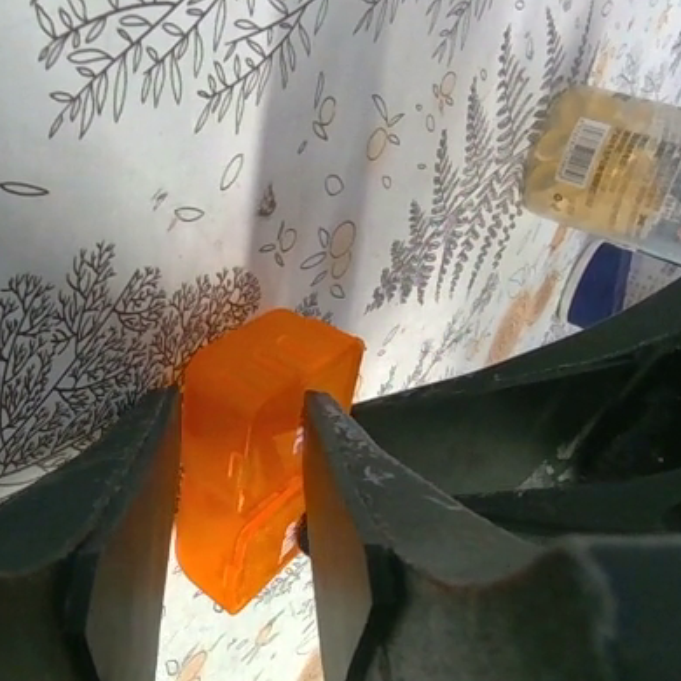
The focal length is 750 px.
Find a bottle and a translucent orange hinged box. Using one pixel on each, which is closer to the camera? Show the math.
Bottle: pixel (659, 175), depth ~ 24.8 cm
Translucent orange hinged box: pixel (283, 355), depth ~ 14.9 cm
Depths: 14.9 < 24.8
Closer to the camera: translucent orange hinged box
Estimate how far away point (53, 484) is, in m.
0.093
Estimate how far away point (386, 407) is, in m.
0.184
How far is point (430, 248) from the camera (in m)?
0.232
